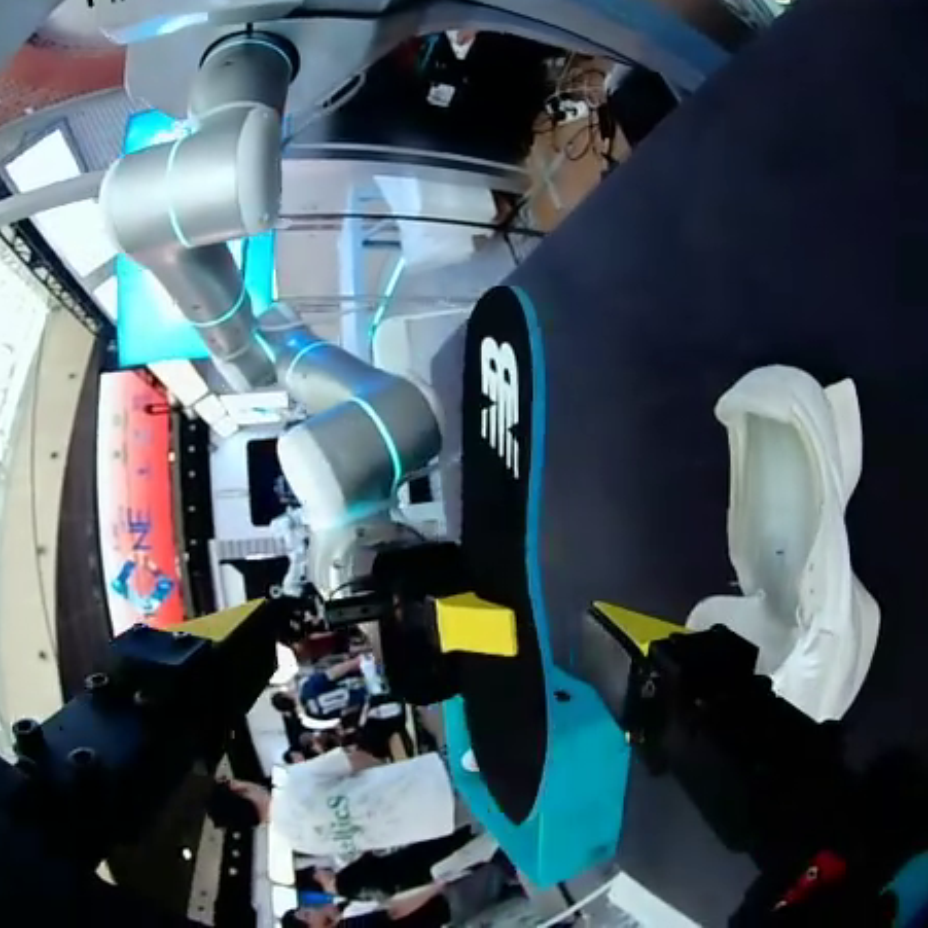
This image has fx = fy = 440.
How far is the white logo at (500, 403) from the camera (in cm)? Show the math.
Actual span ~ 4.6 cm
Edges: (500, 344), (500, 455)
Span in the image = 455 - 344 = 111 px
Distance from the camera = focal length * actual span / span in the image = 440 * 4.6 / 111 = 18.2 cm
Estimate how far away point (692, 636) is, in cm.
6.9
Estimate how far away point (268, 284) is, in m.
1.462
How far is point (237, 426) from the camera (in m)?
6.778
